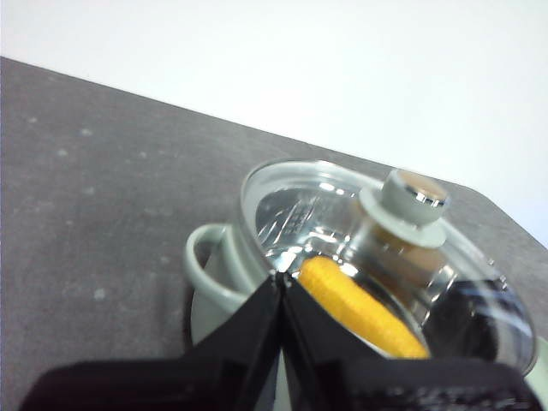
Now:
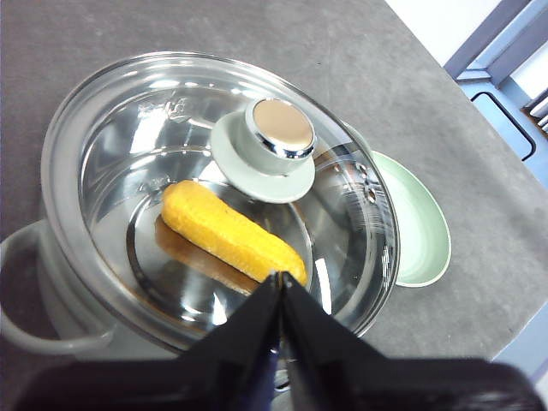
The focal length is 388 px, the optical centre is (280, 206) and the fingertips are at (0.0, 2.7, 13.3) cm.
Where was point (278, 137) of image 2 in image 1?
[418, 189]
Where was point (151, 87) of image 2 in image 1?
[314, 185]
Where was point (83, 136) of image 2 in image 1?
[263, 193]
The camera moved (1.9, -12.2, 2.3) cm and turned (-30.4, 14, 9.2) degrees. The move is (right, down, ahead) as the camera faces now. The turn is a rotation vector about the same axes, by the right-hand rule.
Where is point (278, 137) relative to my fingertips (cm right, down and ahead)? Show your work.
In image 1: (418, 189)
Lens distortion: small
Corrected for the turn = (418, 189) rotated by (30.4, -14, -9.2) degrees = (309, -56)
Parallax in y = -56 - 137 = -193 px
Pixels from centre = -56 - 206 = -262 px
Depth = (focal length * move down - pixels from centre * move ahead) / parallax = (388 * (-12.2) - (-262) * 2.3) / (-193) = (-4733.6 - (-602.6)) / (-193) = -4131 / (-193) = 21.4 cm
Right of the camera = (x - centre x) * depth / focal length = (278 - 280) * 21.4 / 388 = -0.1 cm
Down from the camera = (y - centre y) * depth / focal length = (137 - 206) * 21.4 / 388 = -3.8 cm
From the fingertips = (right, down, depth) - fingertips = (-0.1, -3.8, 21.4) - (0.0, 2.7, 13.3) = (-0.1, -6.5, 8.1) cm
Between the fingers? no
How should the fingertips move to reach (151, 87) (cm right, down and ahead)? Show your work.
In image 1: (314, 185)
Lens distortion: small
Corrected for the turn = (314, 185) rotated by (30.4, -14, -9.2) degrees = (190, -51)
Parallax in y = -51 - 87 = -138 px
Pixels from centre = -51 - 206 = -257 px
Depth = (focal length * move down - pixels from centre * move ahead) / parallax = (388 * (-12.2) - (-257) * 2.3) / (-138) = (-4733.6 - (-591.1)) / (-138) = -4142.5 / (-138) = 30.0 cm
Right of the camera = (x - centre x) * depth / focal length = (151 - 280) * 30.0 / 388 = -10.0 cm
Down from the camera = (y - centre y) * depth / focal length = (87 - 206) * 30.0 / 388 = -9.2 cm
From the fingertips = (right, down, depth) - fingertips = (-10.0, -9.2, 30.0) - (0.0, 2.7, 13.3) = (-10.0, -11.9, 16.7) cm
Between the fingers? no
